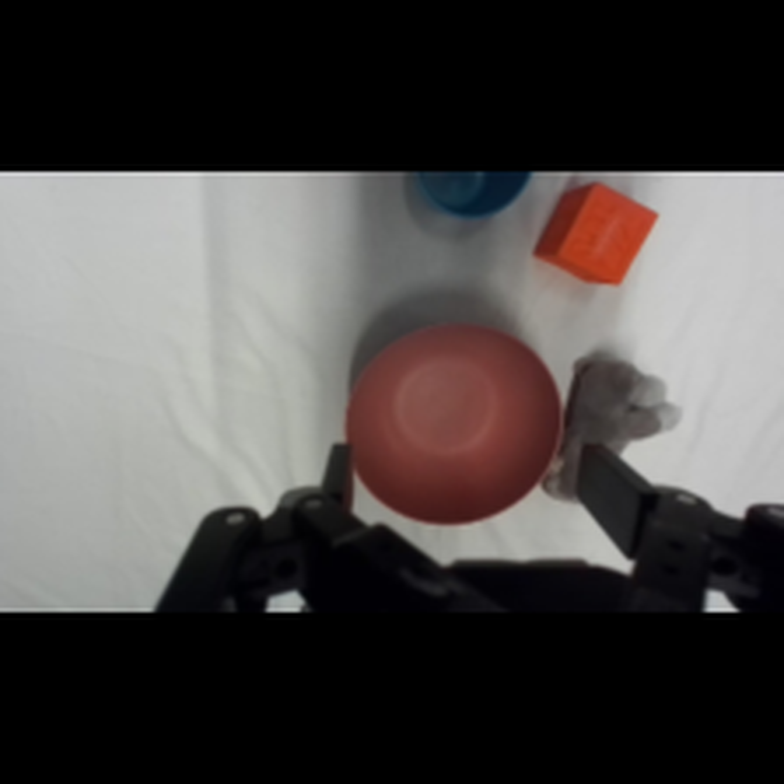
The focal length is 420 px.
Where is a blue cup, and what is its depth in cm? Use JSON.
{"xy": [467, 190], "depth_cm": 34.6}
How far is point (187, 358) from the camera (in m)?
0.39
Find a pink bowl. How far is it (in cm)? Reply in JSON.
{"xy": [453, 421], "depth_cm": 40.3}
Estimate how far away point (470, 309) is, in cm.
37.7
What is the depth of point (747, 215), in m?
0.36
